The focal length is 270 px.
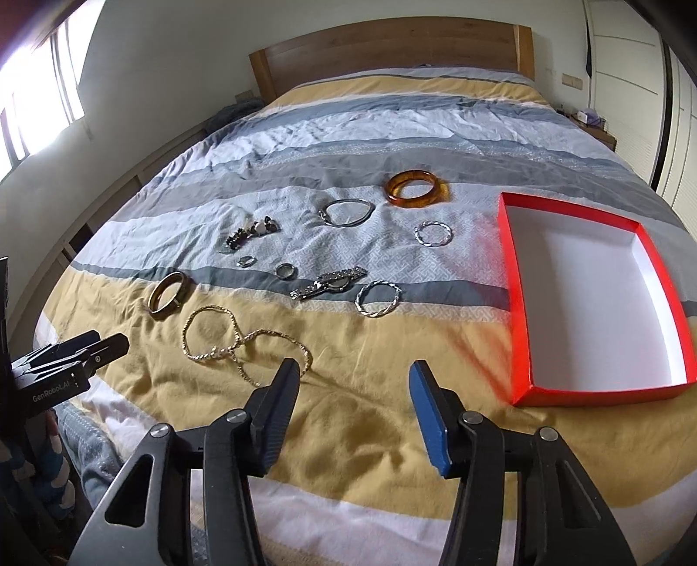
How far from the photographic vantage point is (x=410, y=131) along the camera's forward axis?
1.757 feet

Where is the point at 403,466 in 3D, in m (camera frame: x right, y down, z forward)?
(0.030, 0.105, 0.140)

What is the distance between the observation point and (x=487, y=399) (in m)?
0.154

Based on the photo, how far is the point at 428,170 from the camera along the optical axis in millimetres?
367

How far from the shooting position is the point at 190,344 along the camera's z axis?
0.223 meters

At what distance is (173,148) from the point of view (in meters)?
1.309

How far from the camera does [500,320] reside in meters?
0.190

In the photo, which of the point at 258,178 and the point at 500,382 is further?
the point at 258,178

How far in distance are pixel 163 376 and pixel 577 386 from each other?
0.361 metres

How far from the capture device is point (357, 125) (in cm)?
63.5

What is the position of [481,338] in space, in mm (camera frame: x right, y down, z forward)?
(95, 31, 185)

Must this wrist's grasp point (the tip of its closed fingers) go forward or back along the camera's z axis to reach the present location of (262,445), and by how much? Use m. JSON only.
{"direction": "back", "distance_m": 0.065}

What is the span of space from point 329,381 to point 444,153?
419 millimetres

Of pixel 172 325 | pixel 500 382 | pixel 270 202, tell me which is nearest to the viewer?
pixel 500 382

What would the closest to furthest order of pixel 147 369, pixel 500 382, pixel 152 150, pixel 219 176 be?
pixel 500 382, pixel 147 369, pixel 219 176, pixel 152 150

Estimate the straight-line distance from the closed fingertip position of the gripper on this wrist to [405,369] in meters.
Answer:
0.065

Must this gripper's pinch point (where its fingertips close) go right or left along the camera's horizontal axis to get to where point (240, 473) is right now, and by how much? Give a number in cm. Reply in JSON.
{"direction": "left", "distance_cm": 3.0}

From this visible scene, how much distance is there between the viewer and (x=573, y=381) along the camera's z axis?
0.475ft

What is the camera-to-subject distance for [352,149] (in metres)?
0.493

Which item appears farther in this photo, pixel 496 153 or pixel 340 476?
pixel 496 153

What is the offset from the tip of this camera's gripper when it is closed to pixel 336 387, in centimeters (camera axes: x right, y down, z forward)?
(-1.4, 2.8, 5.4)

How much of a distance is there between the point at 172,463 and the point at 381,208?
32.3 centimetres

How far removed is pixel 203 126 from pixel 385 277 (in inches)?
83.78

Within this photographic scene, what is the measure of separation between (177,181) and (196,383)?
76.3 cm

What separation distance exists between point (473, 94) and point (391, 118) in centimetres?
63.7

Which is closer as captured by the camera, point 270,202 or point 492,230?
point 492,230

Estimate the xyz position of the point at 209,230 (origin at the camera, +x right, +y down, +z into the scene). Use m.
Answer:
(-0.222, -0.101, 0.360)
